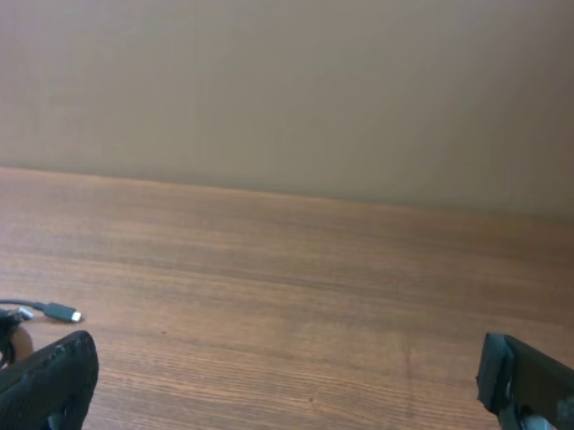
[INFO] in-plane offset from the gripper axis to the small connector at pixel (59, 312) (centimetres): 21.3 to the left, 16.6 down
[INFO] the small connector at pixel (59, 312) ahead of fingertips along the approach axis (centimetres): 21.3
